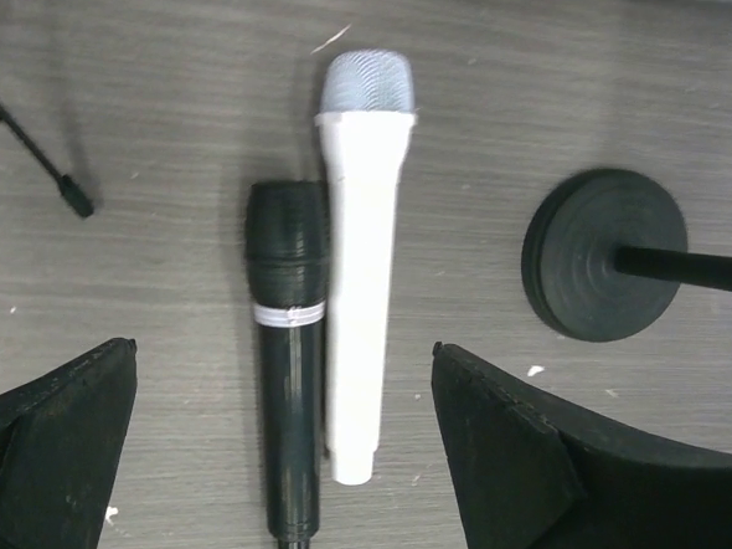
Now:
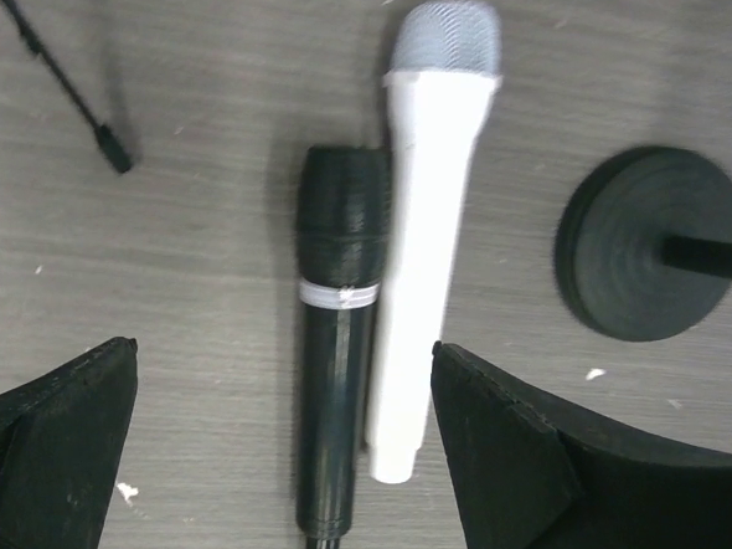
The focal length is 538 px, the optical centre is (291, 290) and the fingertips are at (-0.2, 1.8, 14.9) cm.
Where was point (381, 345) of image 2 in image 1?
[331, 358]
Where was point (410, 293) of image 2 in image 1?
[352, 309]
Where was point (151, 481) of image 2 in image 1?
[130, 499]
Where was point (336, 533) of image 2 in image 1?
[305, 535]
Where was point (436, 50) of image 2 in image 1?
[355, 94]
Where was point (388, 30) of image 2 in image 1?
[318, 75]
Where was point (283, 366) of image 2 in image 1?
[245, 383]
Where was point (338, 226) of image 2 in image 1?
[282, 253]
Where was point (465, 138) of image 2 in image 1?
[392, 167]
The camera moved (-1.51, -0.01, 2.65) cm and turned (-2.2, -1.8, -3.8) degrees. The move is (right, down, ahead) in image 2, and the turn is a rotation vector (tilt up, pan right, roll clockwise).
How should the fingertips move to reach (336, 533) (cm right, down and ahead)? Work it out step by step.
In image 1: (305, 535)
Lens distortion: small
Without the rotation = (305, 535) rotated by (2.2, 1.8, 3.8) degrees = (306, 512)
Shift in x = 306 − 336 = -30 px
Pixels from centre = 306 − 291 = 15 px
Depth = (focal length × move right − pixels from centre × move ahead) ÷ shift = (538 × (-1.51) − 15 × 2.65) ÷ (-30) = (-812.38 − 39.75) ÷ (-30) = -852.13 ÷ (-30) = 28.4 cm
Right of the camera = (x − centre x) × depth ÷ focal length = (336 − 291) × 28.4 ÷ 538 = 2.4 cm
Down from the camera = (y − centre y) × depth ÷ focal length = (533 − 290) × 28.4 ÷ 538 = 12.8 cm
Offset = (right, down, depth) − fingertips = (2.4, 12.8, 28.4) − (-0.2, 1.8, 14.9) = (2.6, 11.0, 13.5) cm
Is that point where the fingertips would close? no
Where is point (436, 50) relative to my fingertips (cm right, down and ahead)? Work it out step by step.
In image 1: (355, 94)
Lens distortion: small
Without the rotation = (355, 94) rotated by (2.2, 1.8, 3.8) degrees = (387, 75)
Shift in x = 387 − 436 = -49 px
Pixels from centre = 387 − 291 = 96 px
Depth = (focal length × move right − pixels from centre × move ahead) ÷ shift = (538 × (-1.51) − 96 × 2.65) ÷ (-49) = (-812.38 − 254.4) ÷ (-49) = -1066.78 ÷ (-49) = 21.8 cm
Right of the camera = (x − centre x) × depth ÷ focal length = (436 − 291) × 21.8 ÷ 538 = 5.9 cm
Down from the camera = (y − centre y) × depth ÷ focal length = (50 − 290) × 21.8 ÷ 538 = -9.7 cm
Offset = (right, down, depth) − fingertips = (5.9, -9.7, 21.8) − (-0.2, 1.8, 14.9) = (6.1, -11.5, 6.9) cm
Is that point where the fingertips would close? no
